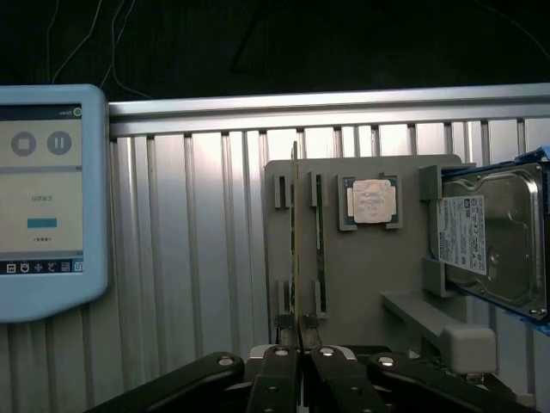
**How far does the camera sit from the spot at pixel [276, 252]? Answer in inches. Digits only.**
13.9

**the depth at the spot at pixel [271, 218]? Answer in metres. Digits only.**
0.354

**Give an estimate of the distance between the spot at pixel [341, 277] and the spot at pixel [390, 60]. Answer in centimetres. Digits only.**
109.6

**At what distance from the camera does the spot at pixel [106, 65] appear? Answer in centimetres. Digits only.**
120.6

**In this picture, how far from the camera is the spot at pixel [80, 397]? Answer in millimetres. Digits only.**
356

